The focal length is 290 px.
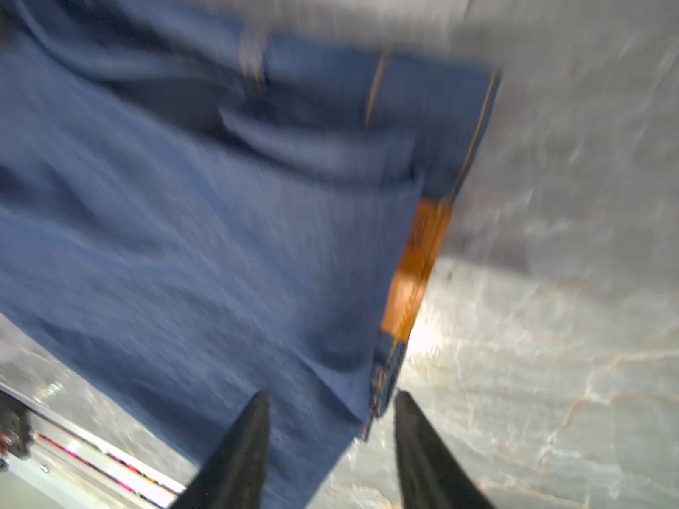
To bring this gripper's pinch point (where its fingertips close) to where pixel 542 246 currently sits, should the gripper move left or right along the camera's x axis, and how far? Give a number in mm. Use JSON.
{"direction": "right", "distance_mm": 97}

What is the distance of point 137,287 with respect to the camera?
0.147 meters

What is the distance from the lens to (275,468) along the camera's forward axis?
0.168 metres

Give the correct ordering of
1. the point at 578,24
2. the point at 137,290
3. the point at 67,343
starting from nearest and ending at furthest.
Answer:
the point at 578,24 → the point at 137,290 → the point at 67,343

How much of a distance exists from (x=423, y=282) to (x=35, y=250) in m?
0.225

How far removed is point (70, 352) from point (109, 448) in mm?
156

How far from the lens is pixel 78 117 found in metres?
0.118

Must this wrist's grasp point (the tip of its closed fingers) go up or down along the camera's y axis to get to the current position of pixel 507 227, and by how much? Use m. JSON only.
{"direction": "up", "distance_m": 0.060}

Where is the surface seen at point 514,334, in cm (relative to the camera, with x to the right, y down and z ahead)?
(8.6, 3.7, 14.6)

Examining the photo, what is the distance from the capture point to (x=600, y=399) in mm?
143

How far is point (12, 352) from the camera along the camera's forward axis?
0.937 feet

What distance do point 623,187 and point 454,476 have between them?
12.9 centimetres

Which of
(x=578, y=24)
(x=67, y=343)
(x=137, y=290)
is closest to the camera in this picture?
(x=578, y=24)

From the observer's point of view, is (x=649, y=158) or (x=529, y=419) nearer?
(x=649, y=158)

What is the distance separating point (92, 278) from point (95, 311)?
0.080 feet

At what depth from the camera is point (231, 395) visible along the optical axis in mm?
157

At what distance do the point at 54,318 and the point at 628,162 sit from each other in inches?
12.59

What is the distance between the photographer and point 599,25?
11.0cm

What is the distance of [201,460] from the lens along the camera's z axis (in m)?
0.182

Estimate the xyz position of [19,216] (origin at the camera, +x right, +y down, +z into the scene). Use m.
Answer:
(-0.180, -0.020, 0.152)

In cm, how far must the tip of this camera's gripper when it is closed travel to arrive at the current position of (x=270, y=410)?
7.3

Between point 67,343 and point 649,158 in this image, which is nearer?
point 649,158

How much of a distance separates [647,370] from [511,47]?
0.481 ft

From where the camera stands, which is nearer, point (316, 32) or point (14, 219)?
point (316, 32)

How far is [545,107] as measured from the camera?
120mm

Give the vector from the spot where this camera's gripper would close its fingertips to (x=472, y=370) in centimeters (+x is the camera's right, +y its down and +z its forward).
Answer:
(7.5, 1.0, 6.1)

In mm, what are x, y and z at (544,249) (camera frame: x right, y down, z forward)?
(93, -3, 133)
